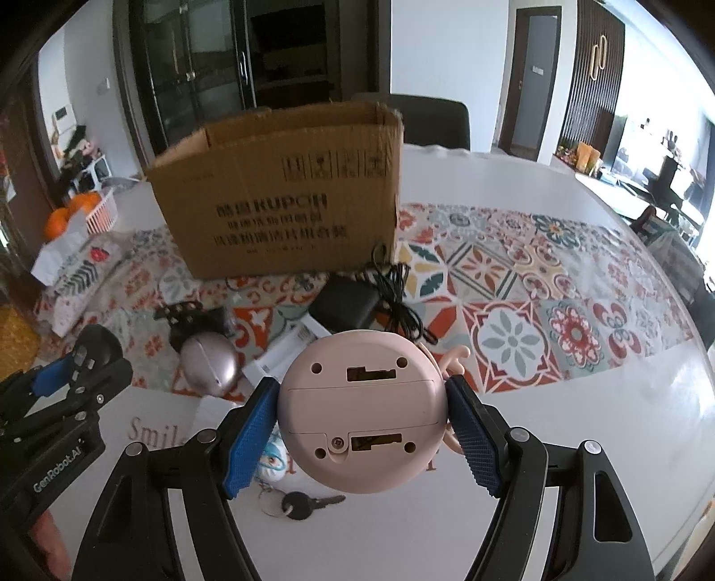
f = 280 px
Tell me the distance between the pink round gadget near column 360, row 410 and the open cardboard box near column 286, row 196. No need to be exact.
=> About 0.18 m
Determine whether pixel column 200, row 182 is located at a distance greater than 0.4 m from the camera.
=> No
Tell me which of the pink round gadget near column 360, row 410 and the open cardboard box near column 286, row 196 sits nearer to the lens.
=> The pink round gadget
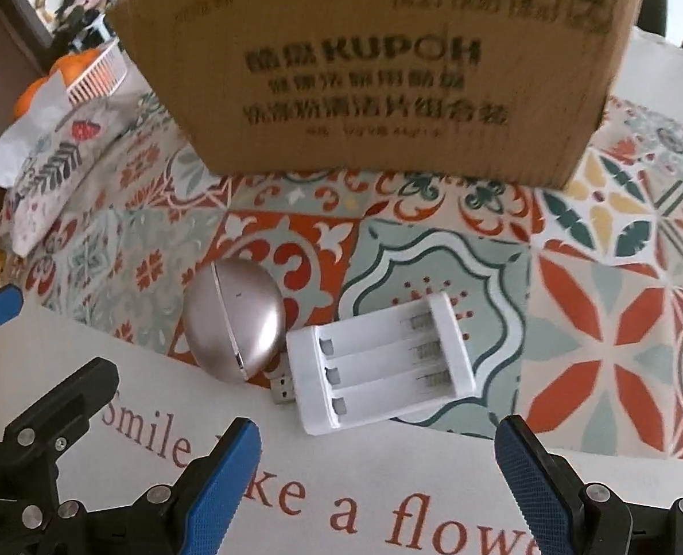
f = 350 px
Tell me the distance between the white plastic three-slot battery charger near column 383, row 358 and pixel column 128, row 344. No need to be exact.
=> About 0.16 m
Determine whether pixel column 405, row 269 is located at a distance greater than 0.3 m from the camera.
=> No
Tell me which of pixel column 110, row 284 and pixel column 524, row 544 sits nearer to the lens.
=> Pixel column 524, row 544
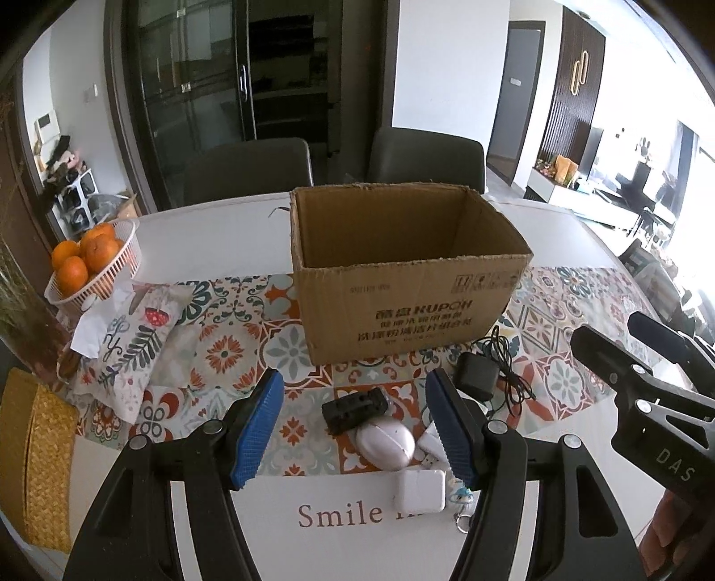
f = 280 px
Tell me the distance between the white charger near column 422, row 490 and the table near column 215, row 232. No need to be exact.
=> About 0.55 m
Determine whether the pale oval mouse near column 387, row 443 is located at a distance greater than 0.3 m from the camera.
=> No
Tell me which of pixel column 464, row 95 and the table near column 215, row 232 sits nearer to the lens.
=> The table near column 215, row 232
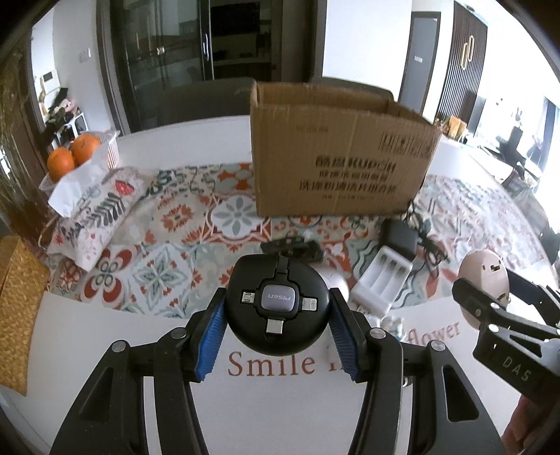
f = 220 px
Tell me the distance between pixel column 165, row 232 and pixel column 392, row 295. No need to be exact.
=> About 0.30 m
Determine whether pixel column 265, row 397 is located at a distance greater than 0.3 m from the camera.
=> No
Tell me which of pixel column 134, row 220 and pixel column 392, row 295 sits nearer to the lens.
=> Pixel column 392, row 295
